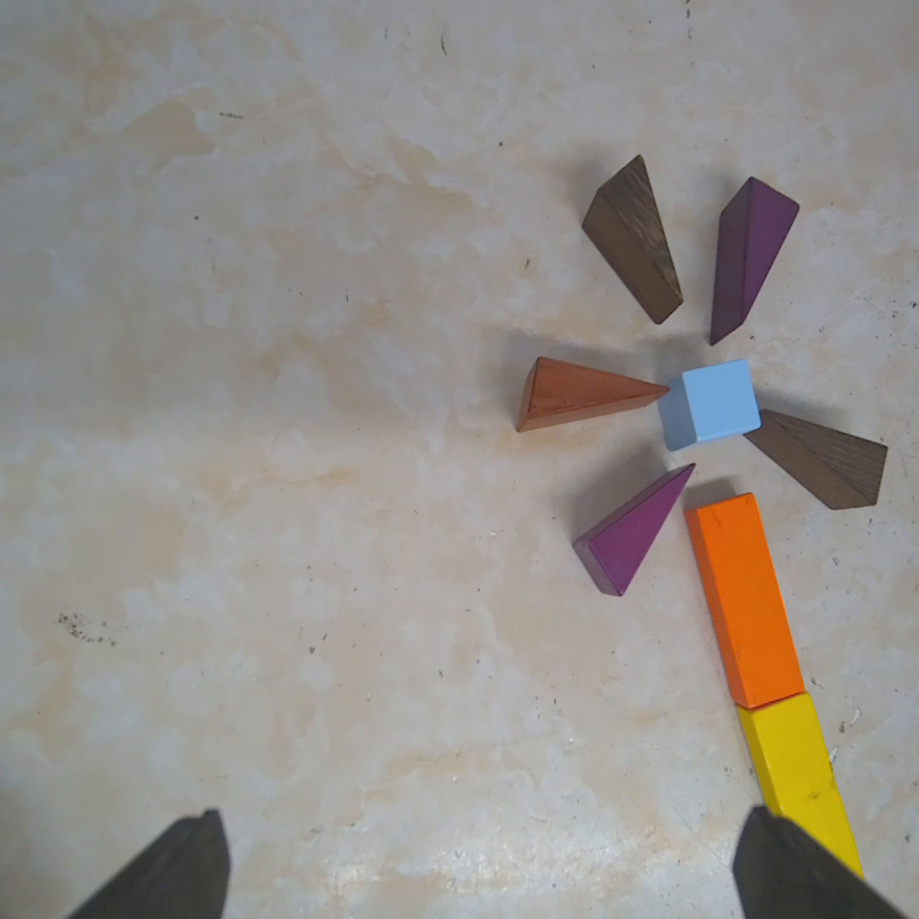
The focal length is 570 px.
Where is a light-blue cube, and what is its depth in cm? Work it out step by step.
Location: (712, 403)
Opposite edges: (698, 369), (715, 439)
Size in the image = sqrt((715 - 698)^2 + (439 - 369)^2) = 72 px
True size: about 2.9 cm
Depth = focal length * true size / size in the image = 570 * 2.9 / 72 = 23.0 cm
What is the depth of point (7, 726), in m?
0.246
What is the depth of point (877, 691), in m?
0.277
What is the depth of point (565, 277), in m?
0.273
